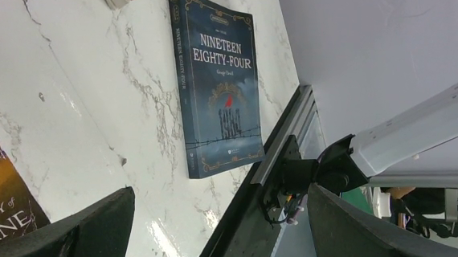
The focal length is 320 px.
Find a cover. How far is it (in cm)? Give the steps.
Location: (214, 35)
Endpoints: (210, 1), (227, 169)
Apparent size = √((227 − 210)² + (169 − 1)²) = 169 px
True size ≈ 20.8 cm
Depth = focal length × true size ÷ apparent size = 320 × 20.8 ÷ 169 = 39.4 cm
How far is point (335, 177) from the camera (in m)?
0.49
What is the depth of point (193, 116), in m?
0.35
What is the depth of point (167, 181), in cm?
33.4
